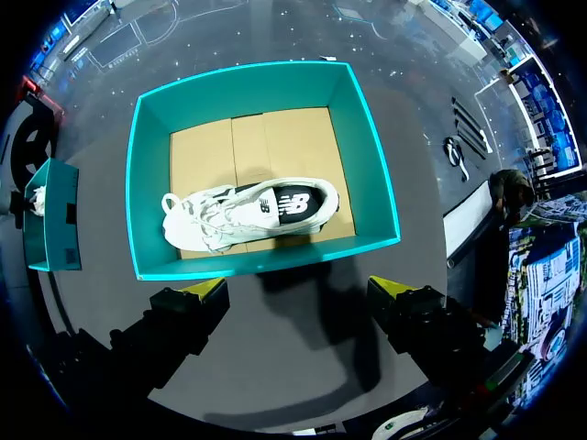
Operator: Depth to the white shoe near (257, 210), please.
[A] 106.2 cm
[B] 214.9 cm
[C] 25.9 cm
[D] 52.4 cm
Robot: C
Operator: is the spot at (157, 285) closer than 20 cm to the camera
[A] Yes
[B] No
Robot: B
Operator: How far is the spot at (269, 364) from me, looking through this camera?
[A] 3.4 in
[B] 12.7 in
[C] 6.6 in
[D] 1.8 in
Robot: B
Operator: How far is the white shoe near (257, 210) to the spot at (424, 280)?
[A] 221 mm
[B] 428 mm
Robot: B
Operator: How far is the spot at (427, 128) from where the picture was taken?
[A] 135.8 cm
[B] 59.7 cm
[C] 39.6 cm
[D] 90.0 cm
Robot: A
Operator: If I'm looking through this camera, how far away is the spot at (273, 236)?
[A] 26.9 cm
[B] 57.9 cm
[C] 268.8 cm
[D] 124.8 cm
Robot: A
